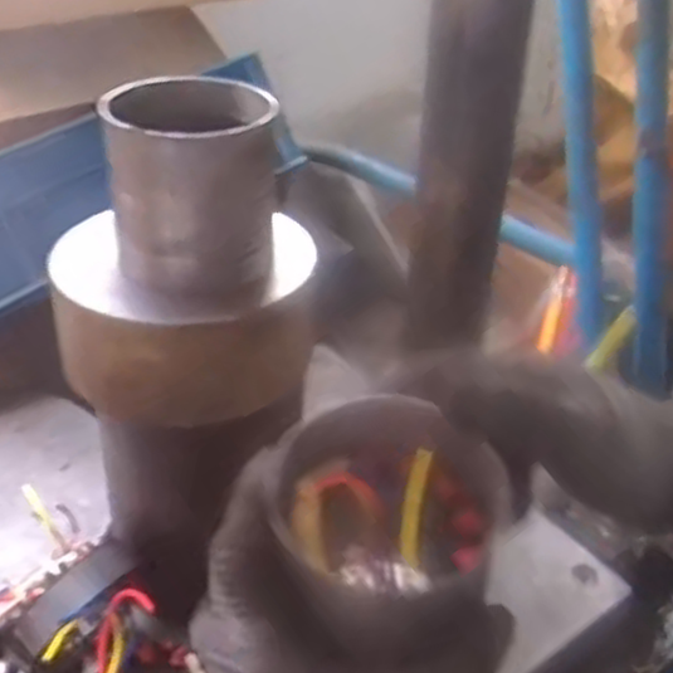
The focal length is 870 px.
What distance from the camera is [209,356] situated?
0.455 metres

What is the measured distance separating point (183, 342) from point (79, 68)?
44.9 cm

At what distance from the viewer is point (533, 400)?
35.8cm

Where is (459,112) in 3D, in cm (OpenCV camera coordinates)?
(8.0, -14.4, 54.7)

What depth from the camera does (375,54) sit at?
1.176 m

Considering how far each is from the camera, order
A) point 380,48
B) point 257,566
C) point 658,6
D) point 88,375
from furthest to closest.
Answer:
1. point 380,48
2. point 658,6
3. point 88,375
4. point 257,566

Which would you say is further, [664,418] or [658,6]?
[658,6]

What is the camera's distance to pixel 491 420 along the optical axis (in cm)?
35.3

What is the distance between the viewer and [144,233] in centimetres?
46.2

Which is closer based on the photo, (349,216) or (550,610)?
(550,610)

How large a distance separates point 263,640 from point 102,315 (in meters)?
0.195

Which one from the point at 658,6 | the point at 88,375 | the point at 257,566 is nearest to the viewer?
the point at 257,566

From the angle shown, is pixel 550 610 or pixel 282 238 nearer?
pixel 282 238

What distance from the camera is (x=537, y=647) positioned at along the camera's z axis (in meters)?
0.581

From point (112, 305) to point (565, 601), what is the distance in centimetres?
37.8

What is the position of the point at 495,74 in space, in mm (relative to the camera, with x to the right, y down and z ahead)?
(99, -164, 530)

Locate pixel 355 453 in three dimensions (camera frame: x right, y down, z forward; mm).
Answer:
(9, 53, 404)

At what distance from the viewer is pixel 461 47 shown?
522 millimetres

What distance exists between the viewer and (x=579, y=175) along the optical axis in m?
0.708

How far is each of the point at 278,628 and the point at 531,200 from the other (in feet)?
3.696

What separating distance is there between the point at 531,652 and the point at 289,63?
0.885m

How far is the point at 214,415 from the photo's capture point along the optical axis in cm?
48.8

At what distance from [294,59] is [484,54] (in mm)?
729
